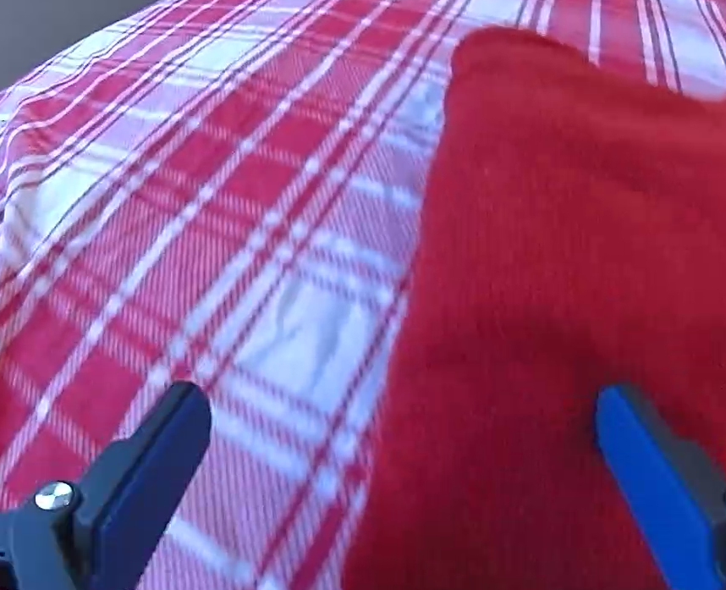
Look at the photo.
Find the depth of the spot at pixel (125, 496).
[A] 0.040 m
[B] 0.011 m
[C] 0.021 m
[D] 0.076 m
D
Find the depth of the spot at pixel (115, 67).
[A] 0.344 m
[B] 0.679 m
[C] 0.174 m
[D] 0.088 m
A
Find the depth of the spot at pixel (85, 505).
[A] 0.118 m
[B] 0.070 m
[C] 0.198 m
B
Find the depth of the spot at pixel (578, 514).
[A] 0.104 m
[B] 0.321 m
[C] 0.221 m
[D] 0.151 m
A
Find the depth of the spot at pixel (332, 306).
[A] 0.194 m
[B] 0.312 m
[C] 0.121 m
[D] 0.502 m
A
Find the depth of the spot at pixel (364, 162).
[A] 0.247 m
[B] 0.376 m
A
